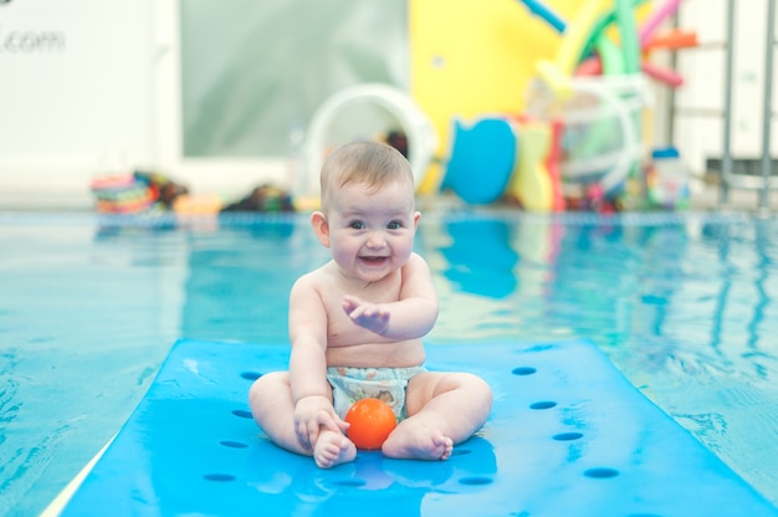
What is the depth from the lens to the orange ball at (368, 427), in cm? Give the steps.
Edge pixels: (371, 397), (371, 450)
Actual span across the line of sight ~ 7.7 cm
Span in the image = 450 - 397 = 53 px
Focal length ~ 1090 px
Depth = focal length * actual span / span in the image = 1090 * 7.7 / 53 = 158.4 cm
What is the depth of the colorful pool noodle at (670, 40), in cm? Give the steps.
Edge pixels: (642, 48), (698, 43)
Actual span across the line of sight ~ 28.5 cm
Span in the image = sqrt((698 - 642)**2 + (48 - 43)**2) = 56 px
Depth = focal length * actual span / span in the image = 1090 * 28.5 / 56 = 554.7 cm
